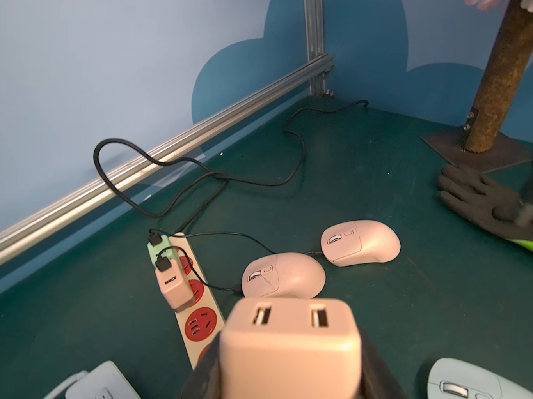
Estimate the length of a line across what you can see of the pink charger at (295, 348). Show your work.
Actual size: about 3.9 cm
Edge pixels: (219, 348), (361, 348)
Size in pixels = 361 - 219 = 142 px
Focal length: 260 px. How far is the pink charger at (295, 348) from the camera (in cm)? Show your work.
Distance from the camera = focal length * actual size / size in pixels = 260 * 3.9 / 142 = 7.1 cm
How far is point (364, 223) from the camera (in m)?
0.360
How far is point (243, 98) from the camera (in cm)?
59.2
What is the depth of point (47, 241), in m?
0.414
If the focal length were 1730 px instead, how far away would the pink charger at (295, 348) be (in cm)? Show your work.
Distance from the camera = focal length * actual size / size in pixels = 1730 * 3.9 / 142 = 47.5 cm
